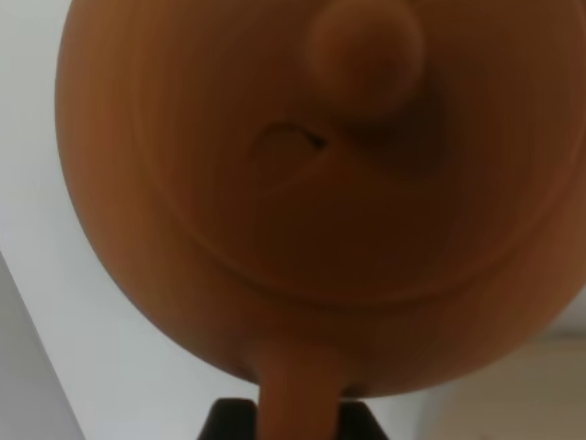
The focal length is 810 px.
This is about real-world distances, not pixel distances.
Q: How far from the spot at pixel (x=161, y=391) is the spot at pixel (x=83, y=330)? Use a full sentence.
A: Between the spot at pixel (x=83, y=330) and the spot at pixel (x=161, y=391), the distance is 4.4 cm.
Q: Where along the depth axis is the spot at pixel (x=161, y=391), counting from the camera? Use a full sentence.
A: Measured from the camera, the spot at pixel (x=161, y=391) is 32.1 cm away.
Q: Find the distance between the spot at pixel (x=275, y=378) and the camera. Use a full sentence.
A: The spot at pixel (x=275, y=378) appears at a camera distance of 9.9 cm.
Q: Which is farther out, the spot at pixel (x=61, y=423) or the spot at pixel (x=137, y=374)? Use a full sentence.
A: Comparing the spot at pixel (x=61, y=423) with the spot at pixel (x=137, y=374), the object at greater depth is the spot at pixel (x=61, y=423).
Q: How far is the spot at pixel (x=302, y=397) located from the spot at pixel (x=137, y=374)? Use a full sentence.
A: The actual distance between the spot at pixel (x=302, y=397) and the spot at pixel (x=137, y=374) is close to 24.1 cm.
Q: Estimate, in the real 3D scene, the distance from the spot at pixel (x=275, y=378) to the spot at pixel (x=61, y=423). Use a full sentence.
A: The distance of the spot at pixel (x=275, y=378) from the spot at pixel (x=61, y=423) is about 31.7 cm.
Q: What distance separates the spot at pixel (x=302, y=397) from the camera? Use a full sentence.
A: The estimated depth of the spot at pixel (x=302, y=397) from the camera is 9.7 cm.
